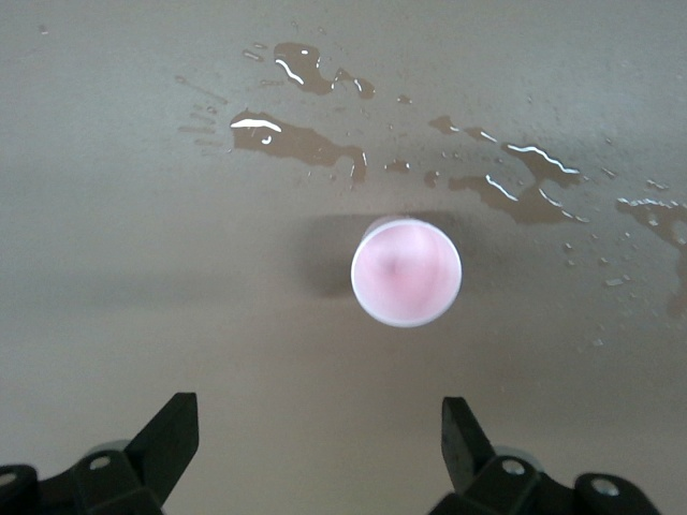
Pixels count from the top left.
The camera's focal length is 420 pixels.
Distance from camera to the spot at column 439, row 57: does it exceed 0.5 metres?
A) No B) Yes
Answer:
A
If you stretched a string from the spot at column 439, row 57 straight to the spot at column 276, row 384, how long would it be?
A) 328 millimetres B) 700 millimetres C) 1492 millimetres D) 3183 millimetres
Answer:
A
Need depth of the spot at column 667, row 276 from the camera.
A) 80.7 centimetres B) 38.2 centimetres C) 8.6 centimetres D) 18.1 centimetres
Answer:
B
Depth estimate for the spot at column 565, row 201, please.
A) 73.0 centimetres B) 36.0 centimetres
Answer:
B
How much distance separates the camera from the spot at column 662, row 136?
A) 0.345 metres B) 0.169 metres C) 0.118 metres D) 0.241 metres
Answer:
A
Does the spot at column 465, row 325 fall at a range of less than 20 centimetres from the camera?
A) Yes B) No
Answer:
B
